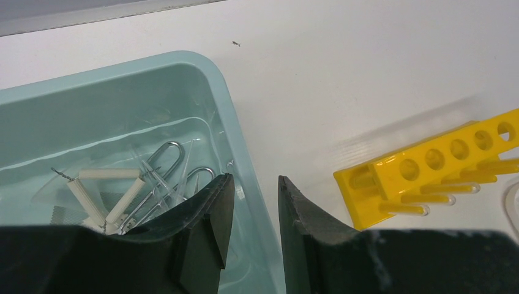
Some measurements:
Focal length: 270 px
Is there more horizontal room between the teal tub at x=145, y=101 and the right edge of the photo than between it and the left edge?
yes
To get the yellow tube rack at x=411, y=177 more centred, should the arm rotate the camera a bit right?
yes
